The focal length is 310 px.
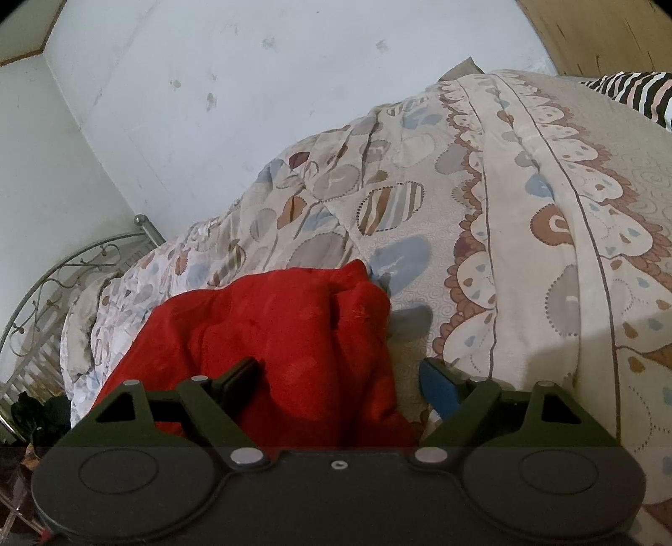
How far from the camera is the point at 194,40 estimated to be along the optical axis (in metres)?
1.05

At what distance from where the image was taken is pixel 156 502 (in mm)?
39

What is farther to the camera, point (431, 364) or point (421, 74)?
point (421, 74)

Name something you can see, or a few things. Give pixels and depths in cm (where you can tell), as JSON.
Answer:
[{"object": "striped black-and-white cloth", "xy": [630, 97]}, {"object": "pale wall", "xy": [210, 105], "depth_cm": 125.8}, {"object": "red garment", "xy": [294, 336]}]

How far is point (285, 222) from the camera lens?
43.1cm

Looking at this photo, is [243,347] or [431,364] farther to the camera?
[243,347]

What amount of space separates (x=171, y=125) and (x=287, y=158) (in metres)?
1.31

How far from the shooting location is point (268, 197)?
0.51 metres

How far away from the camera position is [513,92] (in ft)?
0.97

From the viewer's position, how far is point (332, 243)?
0.32 meters

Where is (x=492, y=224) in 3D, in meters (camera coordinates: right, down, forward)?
(0.100, -0.043, 0.187)

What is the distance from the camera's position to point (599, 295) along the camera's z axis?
0.10 m

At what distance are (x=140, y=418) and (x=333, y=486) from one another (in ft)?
0.16

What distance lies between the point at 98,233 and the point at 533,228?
2.09m

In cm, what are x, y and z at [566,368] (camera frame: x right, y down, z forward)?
(7.9, 2.8, 8.6)

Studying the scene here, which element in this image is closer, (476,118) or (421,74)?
(476,118)

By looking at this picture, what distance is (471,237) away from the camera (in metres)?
0.20

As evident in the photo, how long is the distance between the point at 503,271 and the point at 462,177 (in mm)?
151
